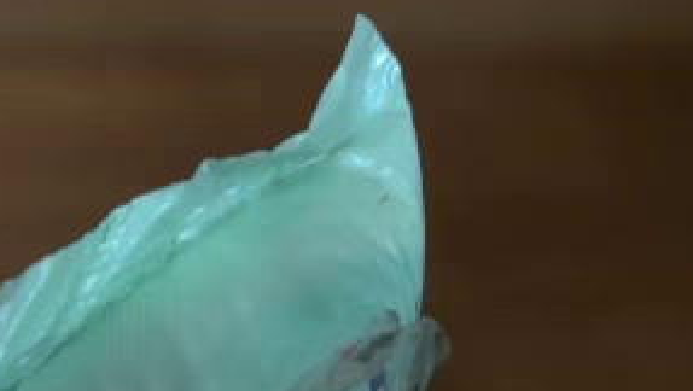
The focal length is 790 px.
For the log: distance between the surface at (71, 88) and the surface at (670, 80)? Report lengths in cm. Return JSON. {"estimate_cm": 38.0}
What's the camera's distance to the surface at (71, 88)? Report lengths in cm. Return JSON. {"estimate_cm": 26.2}
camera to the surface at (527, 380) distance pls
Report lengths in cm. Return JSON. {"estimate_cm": 31.5}
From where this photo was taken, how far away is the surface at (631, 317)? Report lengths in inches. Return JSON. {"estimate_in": 14.7}
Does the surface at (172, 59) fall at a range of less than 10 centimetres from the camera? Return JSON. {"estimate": false}
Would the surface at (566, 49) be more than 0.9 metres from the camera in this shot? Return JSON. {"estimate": false}
